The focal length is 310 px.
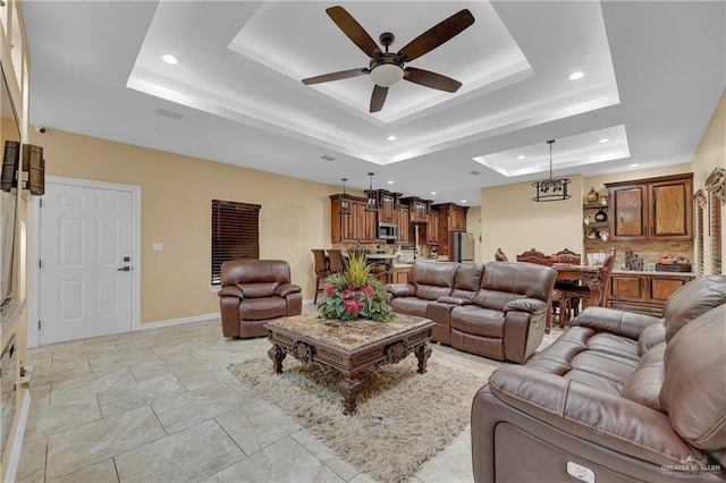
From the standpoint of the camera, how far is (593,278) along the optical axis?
4.29m

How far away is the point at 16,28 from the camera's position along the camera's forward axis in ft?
6.40

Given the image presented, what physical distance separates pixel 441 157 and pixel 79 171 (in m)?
5.09

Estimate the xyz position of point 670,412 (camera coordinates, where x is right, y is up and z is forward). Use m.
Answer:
(0.94, -0.52, 0.94)

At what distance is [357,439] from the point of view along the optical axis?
1968 millimetres

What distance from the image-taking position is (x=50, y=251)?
3896 mm

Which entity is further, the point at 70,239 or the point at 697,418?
the point at 70,239

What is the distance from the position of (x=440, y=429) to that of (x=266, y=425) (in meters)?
1.20

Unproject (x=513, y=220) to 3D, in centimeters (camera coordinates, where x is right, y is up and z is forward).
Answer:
(338, 47, 696)

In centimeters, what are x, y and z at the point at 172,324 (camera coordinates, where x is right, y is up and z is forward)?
(-295, -129, 480)

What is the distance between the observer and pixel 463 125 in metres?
4.28

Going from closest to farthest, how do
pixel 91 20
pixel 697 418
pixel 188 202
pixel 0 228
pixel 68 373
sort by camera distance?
pixel 697 418 < pixel 0 228 < pixel 91 20 < pixel 68 373 < pixel 188 202

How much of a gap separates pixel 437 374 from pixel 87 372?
339 cm

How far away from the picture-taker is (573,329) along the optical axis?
2.67 m

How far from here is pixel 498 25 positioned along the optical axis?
2539 millimetres

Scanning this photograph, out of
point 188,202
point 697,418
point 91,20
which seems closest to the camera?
point 697,418

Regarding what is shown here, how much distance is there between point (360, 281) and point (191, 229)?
3.50 metres

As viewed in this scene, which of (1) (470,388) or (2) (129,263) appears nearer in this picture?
(1) (470,388)

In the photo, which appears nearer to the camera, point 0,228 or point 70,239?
point 0,228

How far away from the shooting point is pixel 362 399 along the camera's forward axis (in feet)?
8.07

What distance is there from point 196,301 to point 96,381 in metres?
2.35

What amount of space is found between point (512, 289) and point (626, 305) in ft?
12.0

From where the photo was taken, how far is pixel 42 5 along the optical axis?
1980mm
